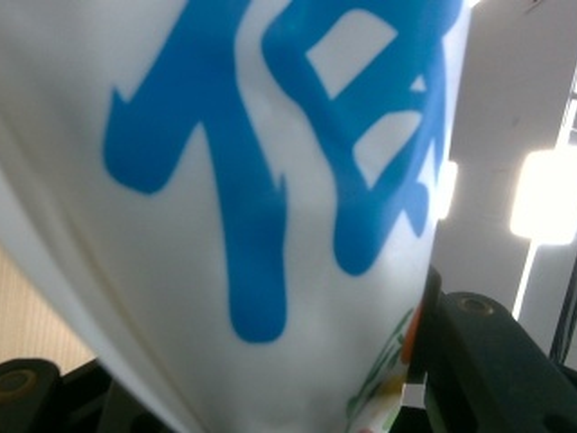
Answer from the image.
Question: Seen from the camera, which is farther off, the spot at (550, 64) or the bag at (240, 208)?
Answer: the spot at (550, 64)

Question: Assess if the spot at (251, 367) is at a larger distance from the camera than the spot at (493, 228). Return a boolean.
Answer: false

Question: How much distance separates the camera from the spot at (345, 266), in cm?
Answer: 6.4cm

Question: I need to know which of the spot at (327, 311) and the spot at (18, 323) is farther from the camera.
Answer: the spot at (18, 323)

